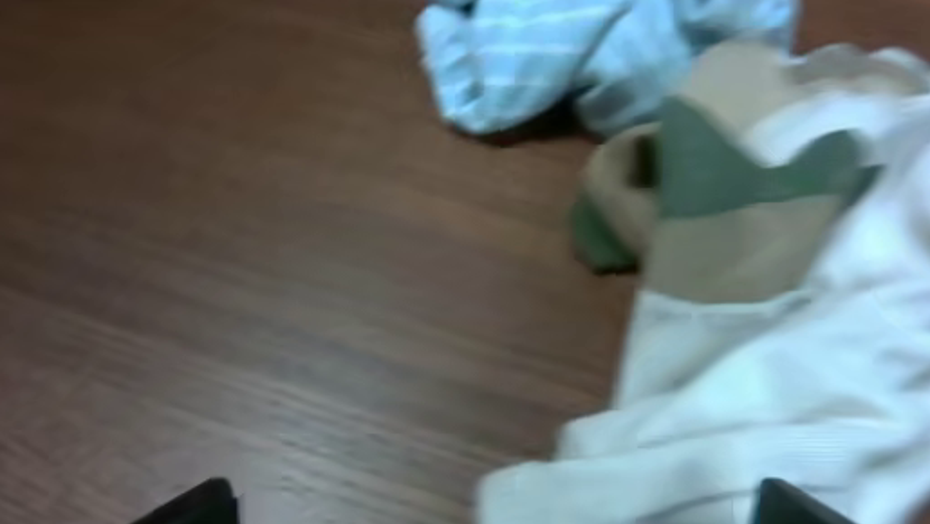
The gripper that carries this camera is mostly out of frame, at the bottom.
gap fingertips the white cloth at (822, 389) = 0.08 m
